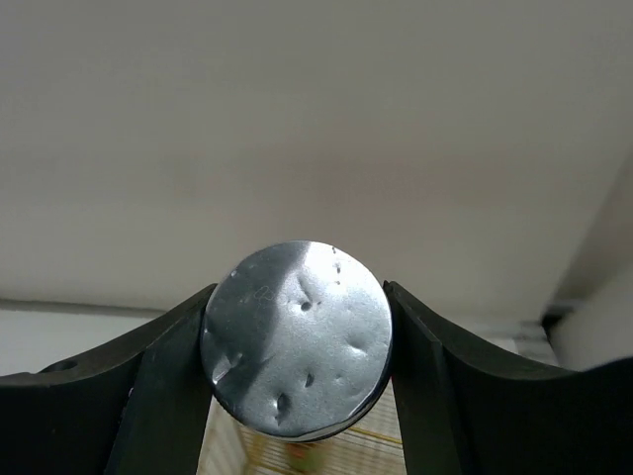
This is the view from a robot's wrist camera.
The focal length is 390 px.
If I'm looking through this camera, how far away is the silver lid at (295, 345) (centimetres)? 10.6 centimetres
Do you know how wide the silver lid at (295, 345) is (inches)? 2.1 inches
